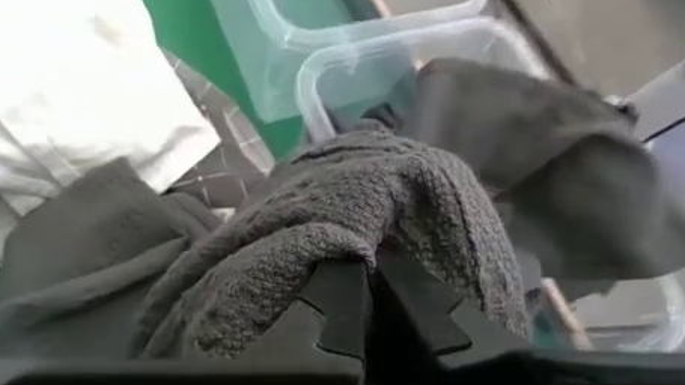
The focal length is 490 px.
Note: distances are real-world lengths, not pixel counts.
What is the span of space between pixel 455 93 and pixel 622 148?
0.368ft

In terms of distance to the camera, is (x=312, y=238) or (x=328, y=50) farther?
(x=328, y=50)

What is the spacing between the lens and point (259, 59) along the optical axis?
0.413 metres

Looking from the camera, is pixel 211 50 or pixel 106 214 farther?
pixel 211 50

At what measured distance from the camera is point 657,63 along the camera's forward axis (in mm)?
2075

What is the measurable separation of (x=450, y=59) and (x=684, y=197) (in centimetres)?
185.8

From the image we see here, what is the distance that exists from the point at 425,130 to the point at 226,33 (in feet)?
0.800

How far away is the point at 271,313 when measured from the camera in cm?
9.2

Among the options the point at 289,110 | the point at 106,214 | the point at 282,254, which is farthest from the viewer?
the point at 289,110

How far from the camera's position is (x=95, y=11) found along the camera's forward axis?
1.014ft

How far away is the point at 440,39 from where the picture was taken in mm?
347

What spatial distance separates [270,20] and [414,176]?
23.3 cm

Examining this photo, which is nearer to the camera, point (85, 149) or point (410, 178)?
point (410, 178)

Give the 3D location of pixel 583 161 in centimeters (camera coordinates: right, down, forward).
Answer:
(15.6, -2.0, 32.5)

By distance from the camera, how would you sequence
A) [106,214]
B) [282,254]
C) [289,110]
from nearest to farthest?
[282,254] → [106,214] → [289,110]

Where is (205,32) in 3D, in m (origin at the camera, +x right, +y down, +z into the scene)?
(-0.132, -0.154, 0.457)

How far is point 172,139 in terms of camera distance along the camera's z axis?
1.126ft

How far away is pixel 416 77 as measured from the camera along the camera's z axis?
1.144 feet

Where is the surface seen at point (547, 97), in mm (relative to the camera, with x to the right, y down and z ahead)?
(142, -67, 344)

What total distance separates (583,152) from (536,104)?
45 mm

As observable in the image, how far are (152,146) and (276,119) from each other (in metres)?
0.133

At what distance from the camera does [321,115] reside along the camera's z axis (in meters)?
0.300

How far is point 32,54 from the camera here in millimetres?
290
